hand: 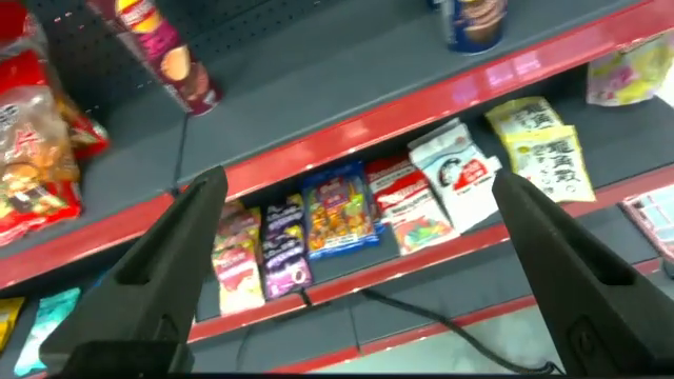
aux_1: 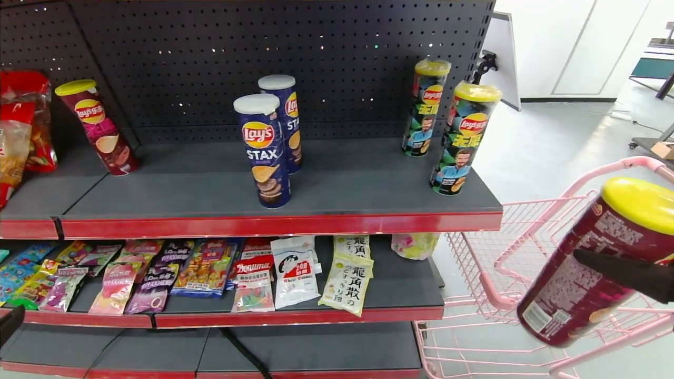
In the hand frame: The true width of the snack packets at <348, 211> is 16.4 cm.
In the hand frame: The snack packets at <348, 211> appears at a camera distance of 81.1 cm.
